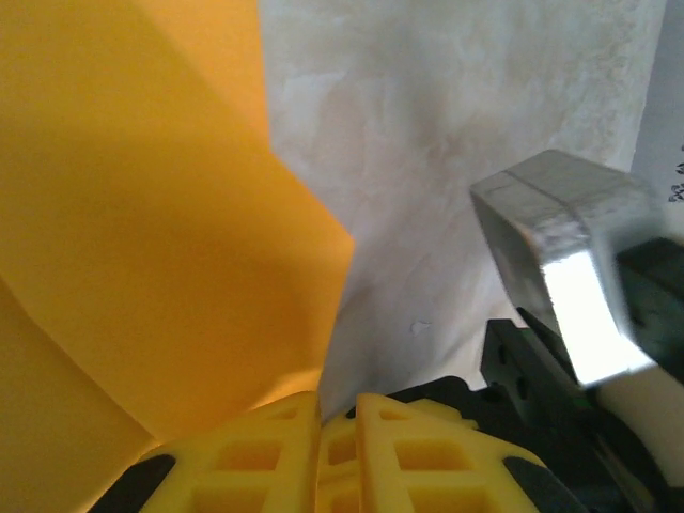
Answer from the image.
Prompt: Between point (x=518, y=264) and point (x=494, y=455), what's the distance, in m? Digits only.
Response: 0.044

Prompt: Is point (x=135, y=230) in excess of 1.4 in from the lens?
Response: yes

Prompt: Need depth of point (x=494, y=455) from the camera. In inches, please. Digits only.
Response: 2.5

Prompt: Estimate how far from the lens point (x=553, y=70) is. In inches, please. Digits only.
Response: 8.7

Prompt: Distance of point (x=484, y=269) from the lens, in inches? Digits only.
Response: 8.2

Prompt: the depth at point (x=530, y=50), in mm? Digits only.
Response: 192

